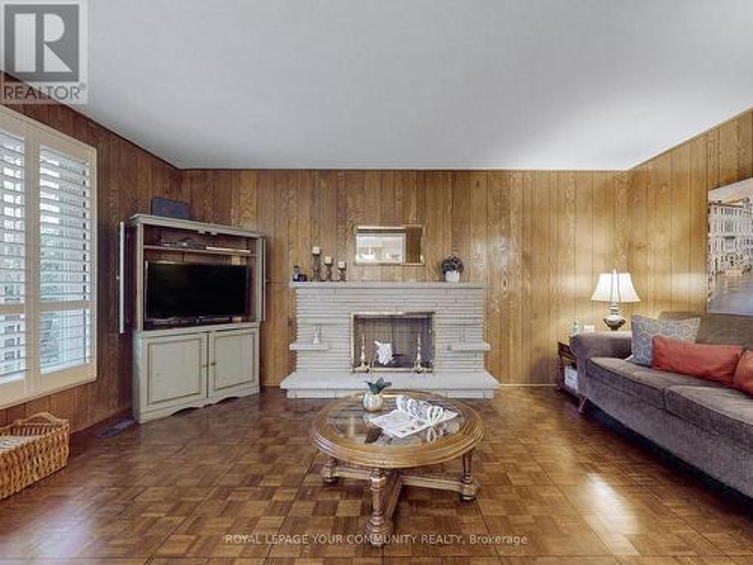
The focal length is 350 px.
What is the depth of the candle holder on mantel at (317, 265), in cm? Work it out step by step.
Edges: (316, 246), (316, 281)
Actual size ~ 38.5 cm
Size in the image = 281 - 246 = 35 px
Distance = focal length * actual size / size in the image = 350 * 38.5 / 35 = 385.0 cm
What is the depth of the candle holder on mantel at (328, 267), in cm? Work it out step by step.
Edges: (328, 255), (328, 281)
Actual size ~ 27.5 cm
Size in the image = 281 - 255 = 26 px
Distance = focal length * actual size / size in the image = 350 * 27.5 / 26 = 370.2 cm
